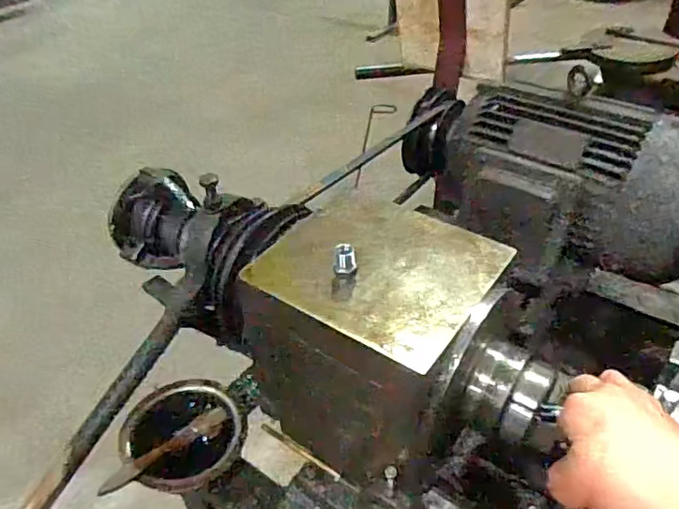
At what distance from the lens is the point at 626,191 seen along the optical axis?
0.609 meters

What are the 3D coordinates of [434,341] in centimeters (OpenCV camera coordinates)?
(6.6, 6.1, 39.7)

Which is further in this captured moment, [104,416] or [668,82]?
[668,82]

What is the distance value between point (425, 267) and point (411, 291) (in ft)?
0.094

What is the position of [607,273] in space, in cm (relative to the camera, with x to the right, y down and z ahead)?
(30.6, 2.1, 64.9)

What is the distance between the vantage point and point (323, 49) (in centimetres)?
253.0

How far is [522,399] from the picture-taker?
41.9 centimetres

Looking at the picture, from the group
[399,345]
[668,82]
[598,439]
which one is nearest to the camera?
[598,439]

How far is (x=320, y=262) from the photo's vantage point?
456mm

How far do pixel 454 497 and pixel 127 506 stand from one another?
43.32 inches

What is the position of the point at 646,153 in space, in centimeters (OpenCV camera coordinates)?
(33.3, -11.0, 61.7)

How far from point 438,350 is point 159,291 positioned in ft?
1.009

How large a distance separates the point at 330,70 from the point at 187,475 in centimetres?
218.3

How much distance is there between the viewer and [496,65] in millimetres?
915

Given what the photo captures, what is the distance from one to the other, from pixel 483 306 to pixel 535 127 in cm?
32.9

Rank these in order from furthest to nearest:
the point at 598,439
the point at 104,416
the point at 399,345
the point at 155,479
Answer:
the point at 155,479
the point at 104,416
the point at 399,345
the point at 598,439

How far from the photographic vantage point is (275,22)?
2248 mm

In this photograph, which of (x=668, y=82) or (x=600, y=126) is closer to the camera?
(x=600, y=126)

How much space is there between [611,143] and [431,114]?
236mm

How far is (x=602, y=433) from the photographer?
13.46 inches

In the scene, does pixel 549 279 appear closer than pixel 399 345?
No

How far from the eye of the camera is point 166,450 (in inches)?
24.45

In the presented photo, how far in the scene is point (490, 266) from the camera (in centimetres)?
44.9
